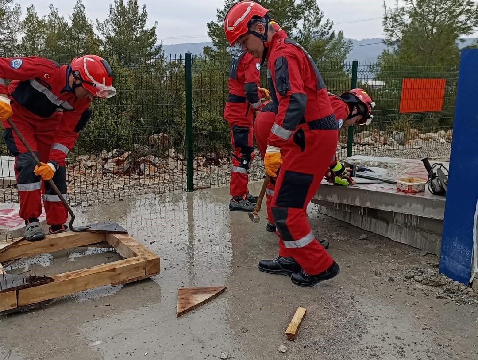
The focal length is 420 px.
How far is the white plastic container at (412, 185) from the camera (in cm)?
408.2
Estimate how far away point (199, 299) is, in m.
3.211
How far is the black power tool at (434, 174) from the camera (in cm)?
395.5
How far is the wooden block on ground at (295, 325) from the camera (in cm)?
282.2
